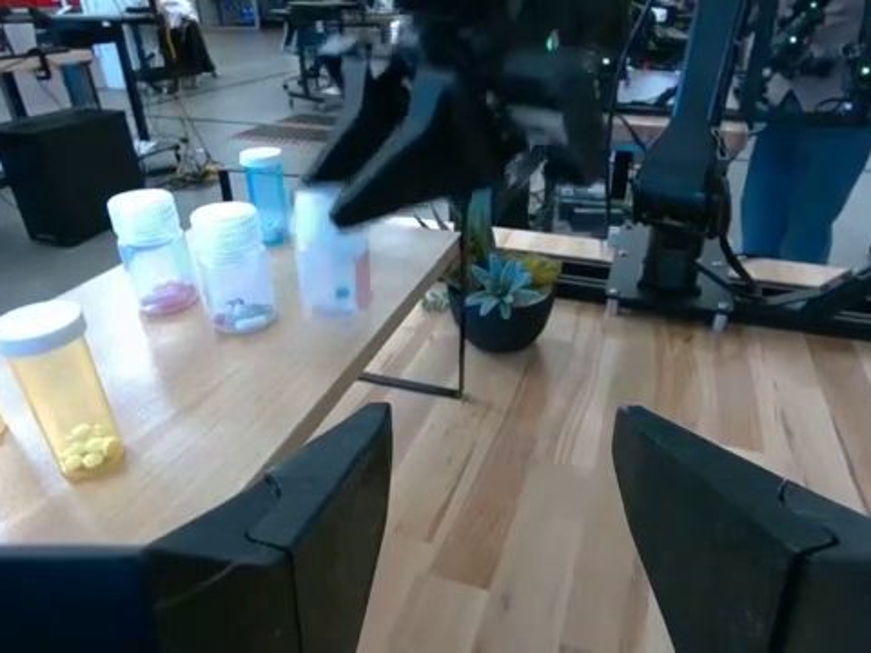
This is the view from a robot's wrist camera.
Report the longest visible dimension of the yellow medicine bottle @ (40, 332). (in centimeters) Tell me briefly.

Estimated 7 centimeters.

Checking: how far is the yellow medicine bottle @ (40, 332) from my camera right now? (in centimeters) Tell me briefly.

Somewhere near 19 centimeters.

